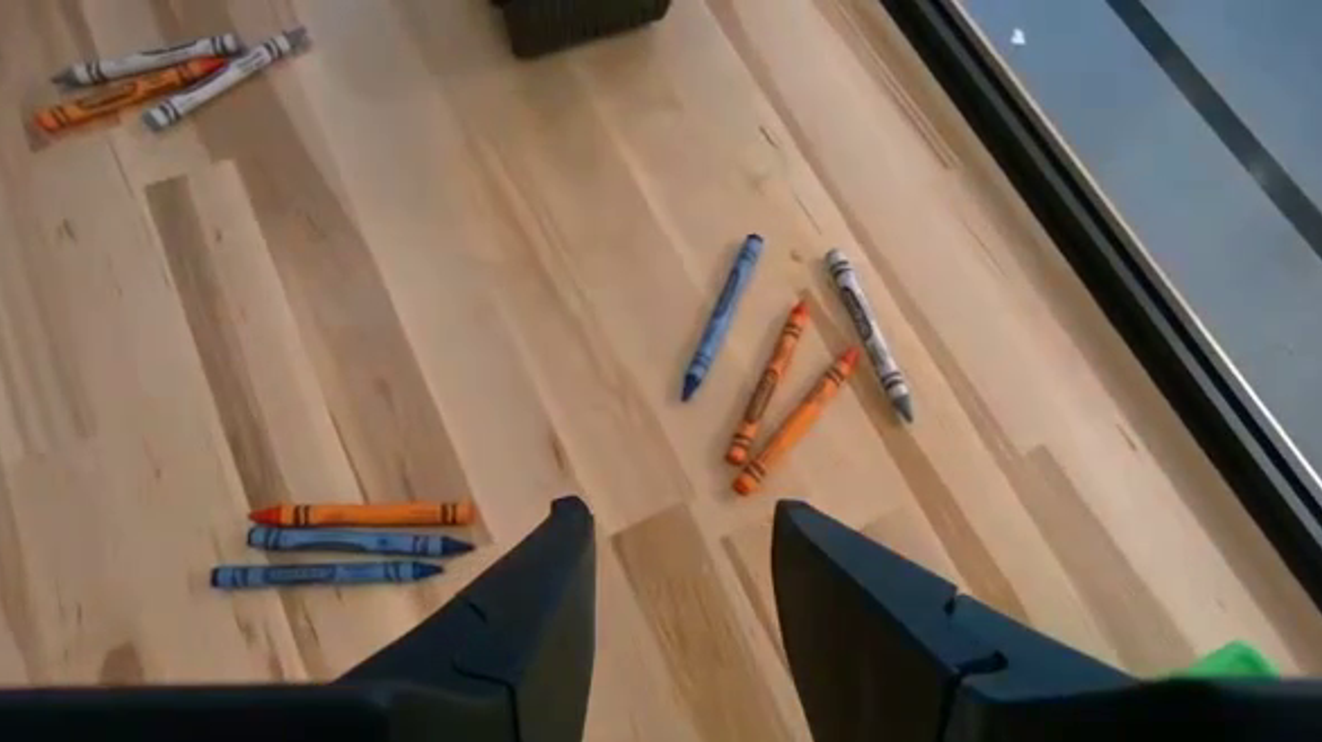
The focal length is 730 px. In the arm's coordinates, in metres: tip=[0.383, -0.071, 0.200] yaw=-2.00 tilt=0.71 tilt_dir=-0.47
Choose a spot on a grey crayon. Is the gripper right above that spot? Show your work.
Grey crayon: at (840, 267)
Going straight down, the gripper lands at: (632, 623)
Error right in the picture ≈ 0.102 m
Error up in the picture ≈ 0.167 m
Picture right, in the arm's axes = (cos(yaw), sin(yaw)) = (cos(-2.00), sin(-2.00)) = (-0.416, -0.909)
Picture up, in the arm's axes = (-sin(yaw), cos(yaw)) = (0.909, -0.416)
Move = error right × picture right + error up × picture up = 0.102 × (-0.416, -0.909) + 0.167 × (0.909, -0.416) = (0.109, -0.162) m
Target = tip + move = (0.383, -0.071) + (0.109, -0.162) = (0.492, -0.233) m
Length of the move = √(0.109² + (-0.162)²) = 0.195 m
Lined up (within 0.02 m)? 0.195 ≥ 0.02, so no
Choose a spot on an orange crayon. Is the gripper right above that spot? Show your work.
Orange crayon: at (799, 420)
Going straight down, the gripper lands at: (632, 623)
Error right in the picture ≈ 0.075 m
Error up in the picture ≈ 0.088 m
Picture right, in the arm's axes = (cos(yaw), sin(yaw)) = (cos(-2.00), sin(-2.00)) = (-0.416, -0.909)
Picture up, in the arm's axes = (-sin(yaw), cos(yaw)) = (0.909, -0.416)
Move = error right × picture right + error up × picture up = 0.075 × (-0.416, -0.909) + 0.088 × (0.909, -0.416) = (0.049, -0.105) m
Target = tip + move = (0.383, -0.071) + (0.049, -0.105) = (0.432, -0.176) m
Length of the move = √(0.049² + (-0.105)²) = 0.116 m
Lined up (within 0.02 m)? 0.116 ≥ 0.02, so no
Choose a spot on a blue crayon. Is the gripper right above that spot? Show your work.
Blue crayon: at (750, 255)
Going straight down, the gripper lands at: (632, 623)
Error right in the picture ≈ 0.057 m
Error up in the picture ≈ 0.173 m
Picture right, in the arm's axes = (cos(yaw), sin(yaw)) = (cos(-2.00), sin(-2.00)) = (-0.416, -0.909)
Picture up, in the arm's axes = (-sin(yaw), cos(yaw)) = (0.909, -0.416)
Move = error right × picture right + error up × picture up = 0.057 × (-0.416, -0.909) + 0.173 × (0.909, -0.416) = (0.134, -0.124) m
Target = tip + move = (0.383, -0.071) + (0.134, -0.124) = (0.517, -0.195) m
Length of the move = √(0.134² + (-0.124)²) = 0.183 m
Lined up (within 0.02 m)? 0.183 ≥ 0.02, so no
